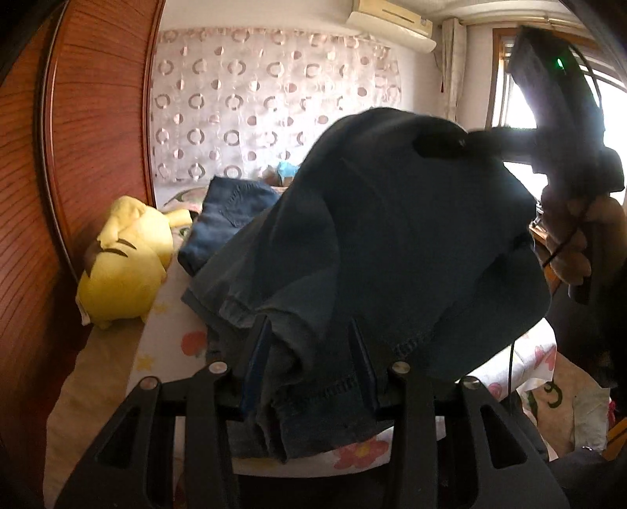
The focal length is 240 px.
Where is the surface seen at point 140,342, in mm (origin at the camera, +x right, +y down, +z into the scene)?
(-197, 94, 212)

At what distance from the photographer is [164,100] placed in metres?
1.38

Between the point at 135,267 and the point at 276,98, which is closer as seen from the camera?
the point at 135,267

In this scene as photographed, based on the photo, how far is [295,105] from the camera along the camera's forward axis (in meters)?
1.73

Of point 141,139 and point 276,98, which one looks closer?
point 141,139

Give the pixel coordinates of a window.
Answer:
(520, 106)

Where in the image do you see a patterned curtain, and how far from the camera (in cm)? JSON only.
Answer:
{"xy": [273, 101], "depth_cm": 166.8}

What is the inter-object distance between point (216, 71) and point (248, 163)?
0.90 meters

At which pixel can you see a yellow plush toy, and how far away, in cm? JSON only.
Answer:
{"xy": [125, 266], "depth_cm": 40.6}

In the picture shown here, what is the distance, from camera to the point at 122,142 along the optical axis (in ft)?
2.16

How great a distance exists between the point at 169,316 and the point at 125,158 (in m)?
0.91

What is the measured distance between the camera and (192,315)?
262 mm

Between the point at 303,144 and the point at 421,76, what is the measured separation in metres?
1.46

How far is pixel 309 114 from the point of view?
180.2cm

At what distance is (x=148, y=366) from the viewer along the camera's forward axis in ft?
0.62

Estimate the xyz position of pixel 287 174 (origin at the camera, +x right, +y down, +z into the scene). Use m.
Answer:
(-0.208, -0.724, 1.952)

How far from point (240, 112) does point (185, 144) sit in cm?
54.1

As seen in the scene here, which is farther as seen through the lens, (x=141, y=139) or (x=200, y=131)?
(x=200, y=131)

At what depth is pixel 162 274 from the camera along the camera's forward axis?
52.7 centimetres

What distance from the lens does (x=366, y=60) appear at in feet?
5.11
